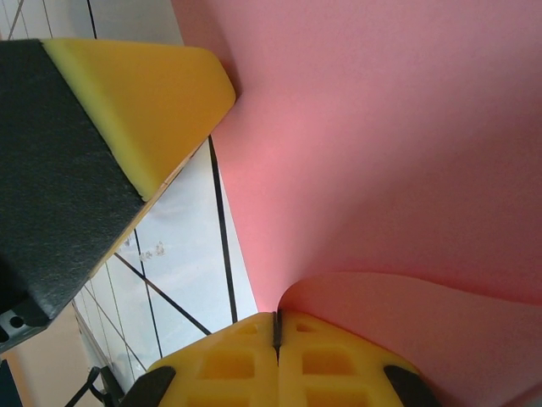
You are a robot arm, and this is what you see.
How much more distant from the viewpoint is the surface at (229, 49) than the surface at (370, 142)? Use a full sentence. Depth-wise, the surface at (229, 49) exceeds the surface at (370, 142) by 2.5 centimeters.
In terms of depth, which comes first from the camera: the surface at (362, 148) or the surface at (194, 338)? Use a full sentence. For the surface at (362, 148) versus the surface at (194, 338), closer to the camera is the surface at (362, 148).
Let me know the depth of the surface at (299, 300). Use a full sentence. The distance from the camera to the surface at (299, 300) is 8.8 centimeters.
